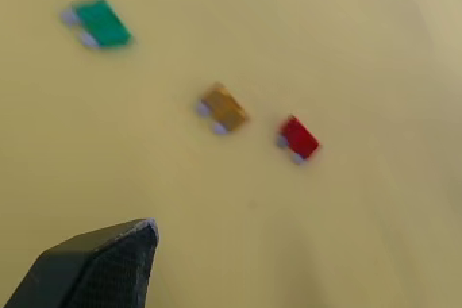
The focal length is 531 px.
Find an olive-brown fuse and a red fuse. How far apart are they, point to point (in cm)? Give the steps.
Olive-brown fuse: pixel (222, 108), depth ≈ 20.6 cm
Red fuse: pixel (297, 137), depth ≈ 22.6 cm
Difference in the image plane ≈ 3.1 cm
Depth difference = 22.6 - 20.6 = 2.0 cm
Distance = √(difference in the image plane² + depth difference²) = √(3.1² + 2.0²) = 3.7 cm
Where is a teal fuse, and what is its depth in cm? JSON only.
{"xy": [100, 22], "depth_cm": 18.9}
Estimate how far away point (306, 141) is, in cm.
22.8
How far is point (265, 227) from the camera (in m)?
0.195
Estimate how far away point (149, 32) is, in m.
0.206
